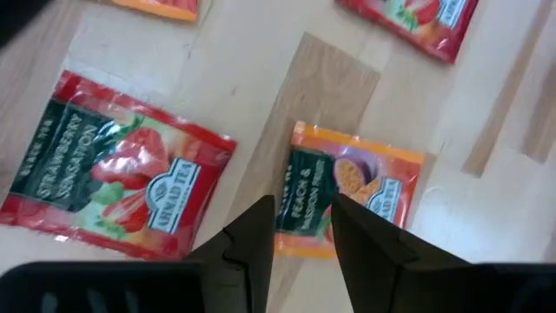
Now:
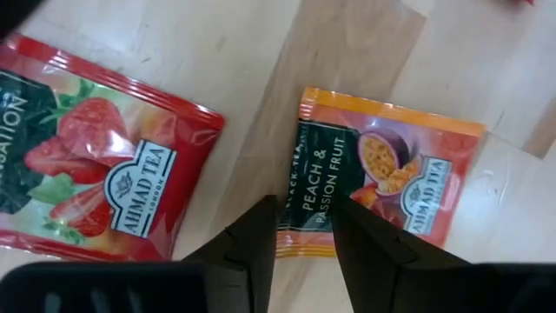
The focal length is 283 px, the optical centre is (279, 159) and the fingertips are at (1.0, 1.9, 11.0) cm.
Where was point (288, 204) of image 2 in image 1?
[280, 211]
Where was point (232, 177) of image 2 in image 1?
[240, 188]
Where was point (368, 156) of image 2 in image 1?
[341, 176]
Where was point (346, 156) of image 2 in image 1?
[324, 175]
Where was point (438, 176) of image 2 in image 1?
[393, 193]
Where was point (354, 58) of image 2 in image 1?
[329, 101]
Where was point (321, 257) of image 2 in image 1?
[309, 258]
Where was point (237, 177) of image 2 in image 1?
[243, 188]
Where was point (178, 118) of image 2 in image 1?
[203, 142]
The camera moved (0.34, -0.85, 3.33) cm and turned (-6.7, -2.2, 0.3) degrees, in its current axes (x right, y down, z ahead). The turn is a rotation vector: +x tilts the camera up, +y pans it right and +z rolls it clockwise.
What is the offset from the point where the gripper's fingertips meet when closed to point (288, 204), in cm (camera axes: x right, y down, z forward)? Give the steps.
Match in image 1: (280, 211)
Lens distortion: small
Corrected for the turn = (280, 211) rotated by (6.7, 2.2, -0.3) degrees = (291, 177)
Parallax in y = 177 - 204 = -27 px
Pixels from centre = 177 - 159 = 18 px
Depth = (focal length * move down - pixels from centre * move ahead) / parallax = (283 * (-0.85) - 18 * 3.33) / (-27) = (-240.55 - 59.94) / (-27) = -300.49 / (-27) = 11.1 cm
Right of the camera = (x - centre x) * depth / focal length = (288 - 279) * 11.1 / 283 = 0.4 cm
Down from the camera = (y - centre y) * depth / focal length = (204 - 159) * 11.1 / 283 = 1.8 cm
Offset = (right, down, depth) - fingertips = (0.4, 1.8, 11.1) - (1.0, 1.9, 11.0) = (-0.6, -0.1, 0.1) cm
Is that point where the fingertips would close? yes
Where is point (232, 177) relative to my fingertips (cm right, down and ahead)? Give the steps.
Match in image 1: (240, 188)
Lens distortion: small
Corrected for the turn = (240, 188) rotated by (6.7, 2.2, -0.3) degrees = (251, 155)
Parallax in y = 155 - 177 = -22 px
Pixels from centre = 155 - 159 = -4 px
Depth = (focal length * move down - pixels from centre * move ahead) / parallax = (283 * (-0.85) - (-4) * 3.33) / (-22) = (-240.55 - (-13.32)) / (-22) = -227.23 / (-22) = 10.3 cm
Right of the camera = (x - centre x) * depth / focal length = (232 - 279) * 10.3 / 283 = -1.7 cm
Down from the camera = (y - centre y) * depth / focal length = (177 - 159) * 10.3 / 283 = 0.7 cm
Offset = (right, down, depth) - fingertips = (-1.7, 0.7, 10.3) - (1.0, 1.9, 11.0) = (-2.7, -1.2, -0.7) cm
Is that point where the fingertips would close? maybe
